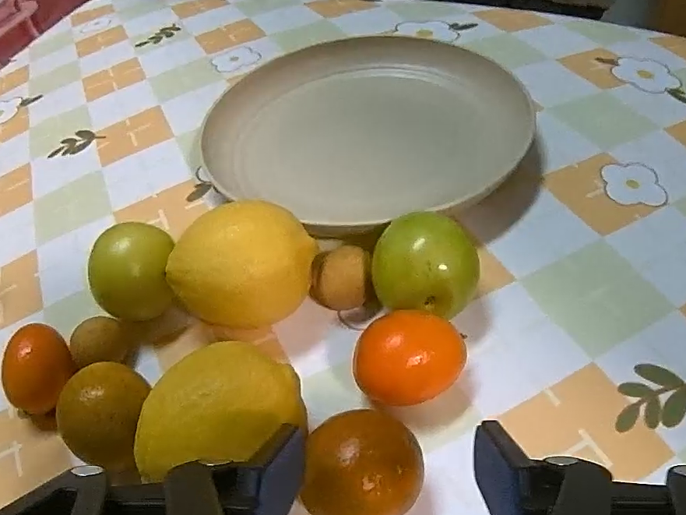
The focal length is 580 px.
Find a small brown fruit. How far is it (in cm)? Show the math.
Position in the image: (339, 272)
Endpoints: (339, 311), (341, 245)
Apparent size = sqrt((341 - 339)^2 + (311 - 245)^2) = 66 px
Real size: about 2.9 cm
Distance = focal length * real size / apparent size = 580 * 2.9 / 66 = 25.5 cm
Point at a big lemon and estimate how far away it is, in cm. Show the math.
Position in the image: (240, 269)
Endpoints: (227, 326), (253, 200)
Apparent size = sqrt((253 - 227)^2 + (326 - 200)^2) = 129 px
Real size: about 5.5 cm
Distance = focal length * real size / apparent size = 580 * 5.5 / 129 = 24.7 cm
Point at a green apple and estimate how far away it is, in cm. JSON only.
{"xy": [128, 258], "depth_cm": 24.7}
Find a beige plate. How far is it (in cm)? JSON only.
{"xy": [366, 132], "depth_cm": 35.2}
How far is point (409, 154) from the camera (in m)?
0.34
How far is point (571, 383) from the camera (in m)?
0.24
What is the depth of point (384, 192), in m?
0.32
